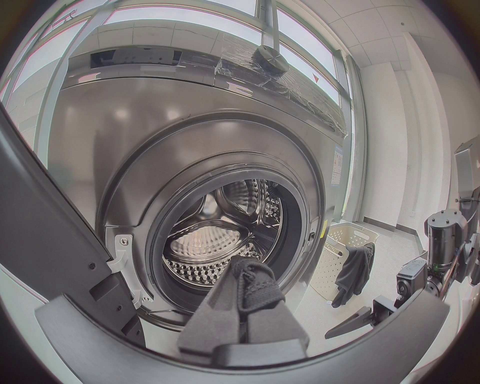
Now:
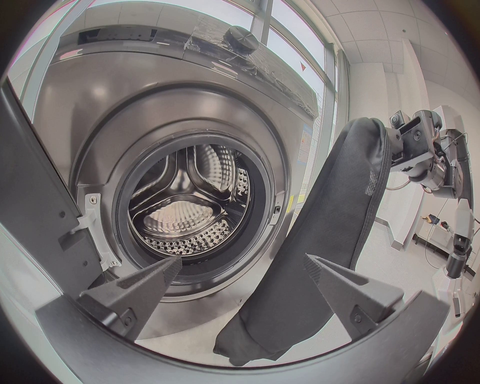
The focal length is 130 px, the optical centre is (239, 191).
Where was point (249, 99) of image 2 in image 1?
[285, 126]
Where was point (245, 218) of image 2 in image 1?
[278, 245]
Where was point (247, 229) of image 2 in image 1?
[280, 257]
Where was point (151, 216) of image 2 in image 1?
[177, 240]
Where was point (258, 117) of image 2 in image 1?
[293, 144]
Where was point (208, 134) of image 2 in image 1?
[247, 169]
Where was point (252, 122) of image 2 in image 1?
[288, 150]
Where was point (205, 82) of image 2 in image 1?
[241, 111]
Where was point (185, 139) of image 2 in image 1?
[224, 176]
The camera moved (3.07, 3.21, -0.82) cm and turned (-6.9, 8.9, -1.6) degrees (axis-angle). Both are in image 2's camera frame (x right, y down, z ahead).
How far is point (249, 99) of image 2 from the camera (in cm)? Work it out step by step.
In image 1: (285, 126)
Lens distortion: too large to triangulate
Depth ≈ 19.1 cm
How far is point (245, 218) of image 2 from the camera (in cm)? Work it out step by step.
In image 1: (278, 245)
Lens distortion: small
Corrected for the turn = (278, 245) rotated by (6.9, -8.9, 1.6) degrees = (254, 227)
Disparity in x = 254 - 245 = 9 px, too small to triangulate
Depth ≈ 37.5 cm
